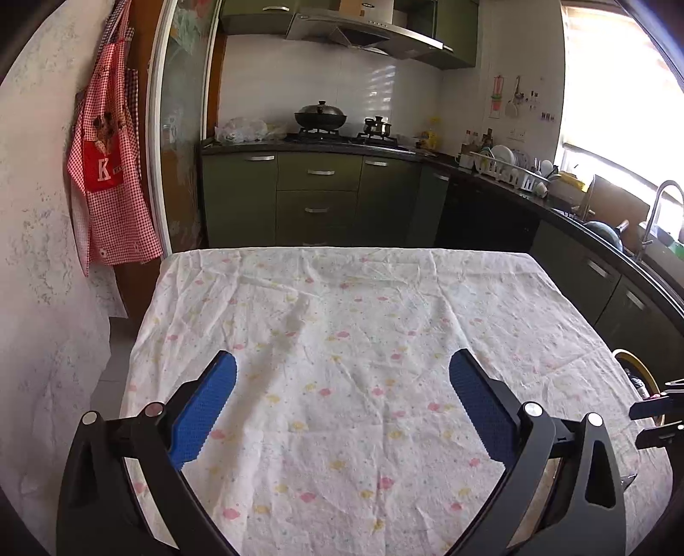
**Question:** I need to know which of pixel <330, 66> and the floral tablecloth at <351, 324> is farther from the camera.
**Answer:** Pixel <330, 66>.

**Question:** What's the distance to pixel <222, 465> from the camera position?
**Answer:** 12.8 cm.

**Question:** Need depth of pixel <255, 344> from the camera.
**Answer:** 22.4 cm.

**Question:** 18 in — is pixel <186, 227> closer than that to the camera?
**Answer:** No.

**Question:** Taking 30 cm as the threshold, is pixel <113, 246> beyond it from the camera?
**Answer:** Yes.

